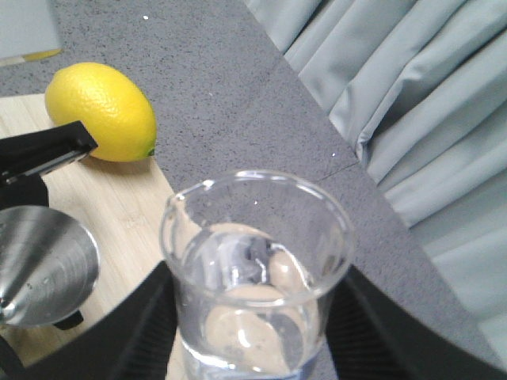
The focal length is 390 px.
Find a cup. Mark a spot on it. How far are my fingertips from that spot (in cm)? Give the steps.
Where the fingertips would meet: pixel (258, 286), depth ≈ 11.7 cm
Cup: pixel (257, 243), depth ≈ 12.1 cm
Ahead = object depth − fingertip depth = 12.1 − 11.7 = 0.4 cm
Right of the fingertips ≈ 0.0 cm
Down from the fingertips ≈ -1.2 cm
Distance = √(ahead² + right² + down²) = √(0.4² + 0.0² + (-1.2)²) = 1.3 cm
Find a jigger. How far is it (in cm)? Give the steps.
Pixel: (48, 249)
Opposite edges: (49, 207), (49, 324)
Size in pixels = 324 − 207 = 117 px
Real size ≈ 4.4 cm
Distance from the camera = focal length × real size ÷ size in pixels = 390 × 4.4 ÷ 117 = 14.7 cm
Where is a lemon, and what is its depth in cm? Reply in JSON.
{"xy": [90, 93], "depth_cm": 26.8}
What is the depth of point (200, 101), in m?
0.447
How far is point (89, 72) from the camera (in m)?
0.276
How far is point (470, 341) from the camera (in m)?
0.498
